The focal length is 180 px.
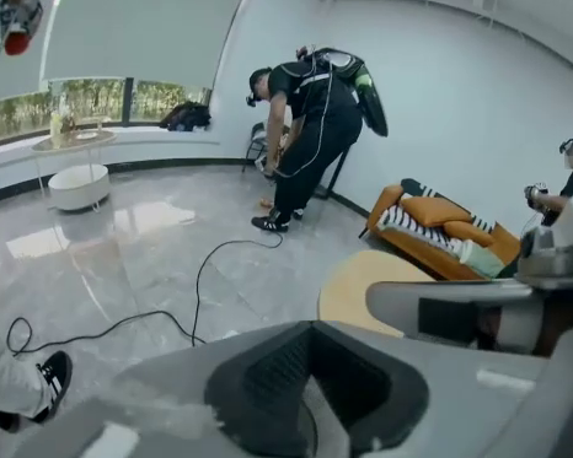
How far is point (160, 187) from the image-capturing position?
1.39 m

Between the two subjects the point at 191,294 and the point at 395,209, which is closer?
the point at 191,294

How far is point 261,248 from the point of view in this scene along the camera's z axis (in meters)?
1.11

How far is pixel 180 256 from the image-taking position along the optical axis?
0.89 metres

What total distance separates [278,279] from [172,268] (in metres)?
0.52

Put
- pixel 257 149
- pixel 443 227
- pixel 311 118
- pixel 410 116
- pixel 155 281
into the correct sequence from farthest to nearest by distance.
pixel 257 149 → pixel 410 116 → pixel 443 227 → pixel 311 118 → pixel 155 281

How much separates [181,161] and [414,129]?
2.46 m

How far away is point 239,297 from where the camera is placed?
2.594 ft

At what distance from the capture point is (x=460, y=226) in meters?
1.01

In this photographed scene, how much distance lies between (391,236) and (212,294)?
1285 millimetres

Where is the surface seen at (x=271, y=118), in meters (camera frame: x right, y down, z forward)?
(-0.097, -0.622, 0.952)

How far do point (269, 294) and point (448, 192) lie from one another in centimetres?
187.7

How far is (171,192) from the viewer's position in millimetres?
1377

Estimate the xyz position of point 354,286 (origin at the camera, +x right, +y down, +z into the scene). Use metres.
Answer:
(0.155, 0.134, 0.395)

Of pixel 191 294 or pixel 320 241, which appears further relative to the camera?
pixel 320 241

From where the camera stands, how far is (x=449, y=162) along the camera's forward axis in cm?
132.9

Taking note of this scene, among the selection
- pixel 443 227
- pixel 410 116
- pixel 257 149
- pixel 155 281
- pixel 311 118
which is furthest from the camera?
pixel 257 149

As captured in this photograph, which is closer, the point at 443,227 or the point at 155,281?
the point at 155,281

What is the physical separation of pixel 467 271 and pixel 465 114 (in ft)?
4.80

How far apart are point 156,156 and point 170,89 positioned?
2.369 ft

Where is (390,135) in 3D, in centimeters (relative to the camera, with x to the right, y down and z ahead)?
(107.8, -100.0, 164.0)

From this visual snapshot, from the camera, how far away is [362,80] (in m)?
0.78

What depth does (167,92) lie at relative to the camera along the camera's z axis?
150.2 centimetres
